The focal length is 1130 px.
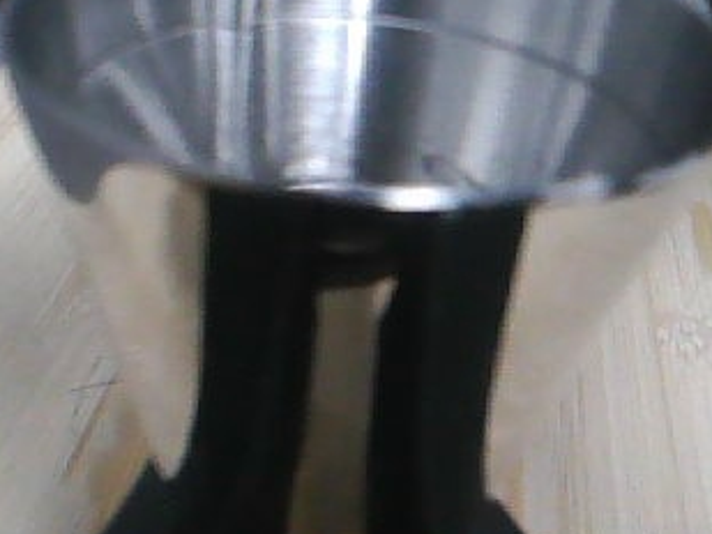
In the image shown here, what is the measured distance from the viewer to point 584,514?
0.661 ft

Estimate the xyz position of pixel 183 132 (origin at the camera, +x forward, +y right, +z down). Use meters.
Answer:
(0.116, -0.018, -0.014)

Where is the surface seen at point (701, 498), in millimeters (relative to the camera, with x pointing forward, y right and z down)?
(207, 61, 40)

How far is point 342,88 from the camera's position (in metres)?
0.123

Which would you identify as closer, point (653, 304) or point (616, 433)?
point (616, 433)

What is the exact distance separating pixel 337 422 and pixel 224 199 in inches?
0.70

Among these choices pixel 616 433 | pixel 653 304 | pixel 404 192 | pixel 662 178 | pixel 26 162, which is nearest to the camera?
pixel 404 192

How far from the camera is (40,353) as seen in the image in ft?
0.725

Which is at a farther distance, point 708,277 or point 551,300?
point 708,277

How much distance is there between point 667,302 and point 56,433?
0.134 meters

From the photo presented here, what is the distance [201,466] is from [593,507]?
14.0cm

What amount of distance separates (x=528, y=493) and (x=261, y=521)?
134 millimetres

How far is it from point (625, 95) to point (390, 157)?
0.027 metres

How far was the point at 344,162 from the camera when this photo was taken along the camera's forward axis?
12.8cm

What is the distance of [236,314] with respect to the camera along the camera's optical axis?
0.066 meters

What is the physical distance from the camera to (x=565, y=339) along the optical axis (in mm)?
81

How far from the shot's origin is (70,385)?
215 millimetres

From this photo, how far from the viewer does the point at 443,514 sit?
7.9cm

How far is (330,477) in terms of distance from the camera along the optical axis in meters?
0.074

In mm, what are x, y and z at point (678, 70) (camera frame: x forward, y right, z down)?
(108, 31, -19)

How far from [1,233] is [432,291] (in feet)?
0.677

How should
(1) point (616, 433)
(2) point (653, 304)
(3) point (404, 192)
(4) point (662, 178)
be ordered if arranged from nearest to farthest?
(3) point (404, 192), (4) point (662, 178), (1) point (616, 433), (2) point (653, 304)

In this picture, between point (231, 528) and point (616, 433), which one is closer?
point (231, 528)
